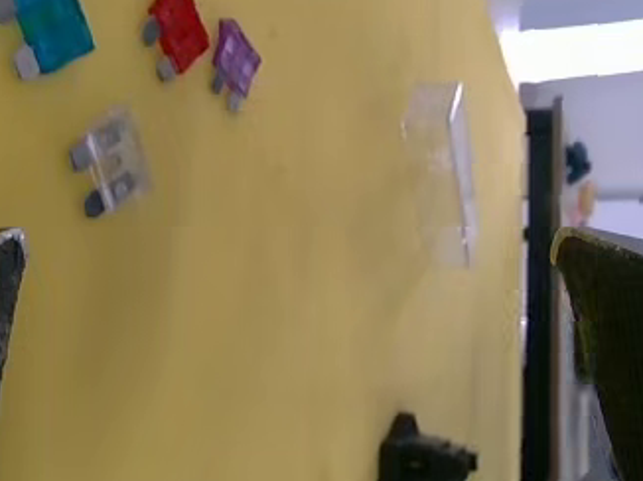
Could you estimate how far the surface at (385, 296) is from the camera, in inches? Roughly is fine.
Estimated at 13 in.
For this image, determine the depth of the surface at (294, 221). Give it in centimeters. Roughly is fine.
It's roughly 24 cm from the lens.
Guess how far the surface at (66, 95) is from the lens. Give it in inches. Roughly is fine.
It's about 5 in away.
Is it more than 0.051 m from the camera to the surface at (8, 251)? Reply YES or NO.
YES
